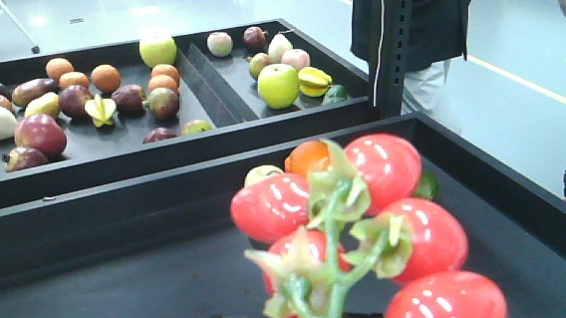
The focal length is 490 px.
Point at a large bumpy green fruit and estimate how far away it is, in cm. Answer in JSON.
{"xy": [279, 84], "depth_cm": 121.0}
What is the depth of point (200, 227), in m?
0.88
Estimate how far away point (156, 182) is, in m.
0.90
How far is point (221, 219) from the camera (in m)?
0.90
